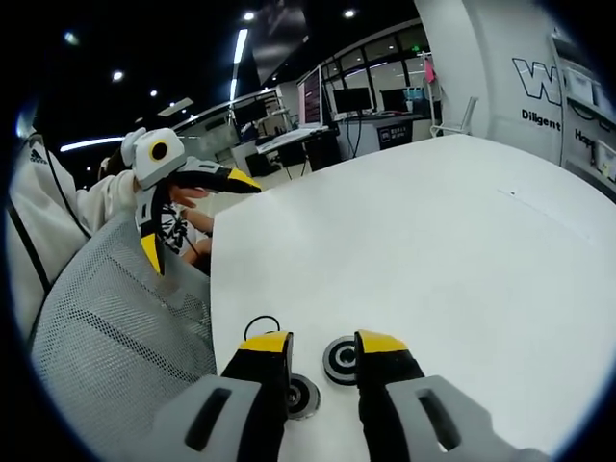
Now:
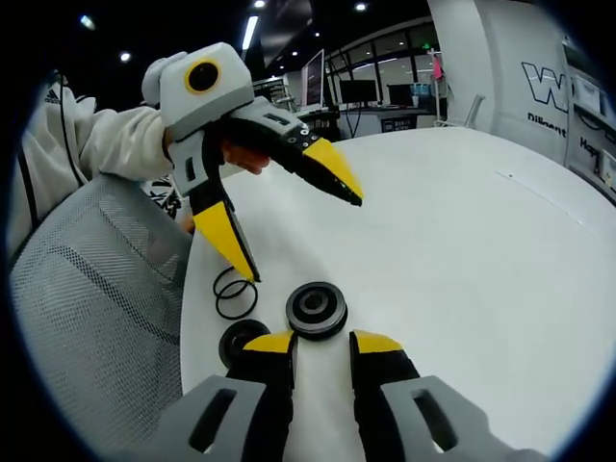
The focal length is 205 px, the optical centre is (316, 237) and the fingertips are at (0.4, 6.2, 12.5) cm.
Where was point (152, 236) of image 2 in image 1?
[170, 280]
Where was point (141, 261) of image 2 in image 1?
[166, 308]
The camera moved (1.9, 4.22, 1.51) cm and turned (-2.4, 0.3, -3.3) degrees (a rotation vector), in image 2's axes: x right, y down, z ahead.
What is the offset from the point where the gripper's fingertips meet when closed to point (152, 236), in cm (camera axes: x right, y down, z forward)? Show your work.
In image 1: (170, 280)
Lens distortion: too large to triangulate
Depth ≈ 22.2 cm
Right of the camera ≈ -23.4 cm
Down from the camera ≈ -0.1 cm
Offset = (right, down, depth) - fingertips = (-23.4, -0.1, 22.2) - (0.4, 6.2, 12.5) = (-23.8, -6.3, 9.7) cm
Would closing now pinch that exact spot? no
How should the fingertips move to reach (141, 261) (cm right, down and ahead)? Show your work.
In image 1: (166, 308)
Lens distortion: too large to triangulate
Depth ≈ 18.5 cm
Right of the camera ≈ -21.9 cm
Down from the camera ≈ 3.0 cm
Offset = (right, down, depth) - fingertips = (-21.9, 3.0, 18.5) - (0.4, 6.2, 12.5) = (-22.3, -3.2, 6.0) cm
Would closing now pinch that exact spot? no
